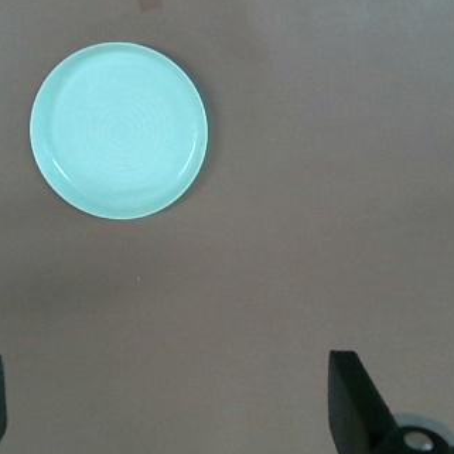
Operator: How far must the fingertips go to be at the mint-green plate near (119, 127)? Tell me briefly.
Robot: I'd put it at 435mm.
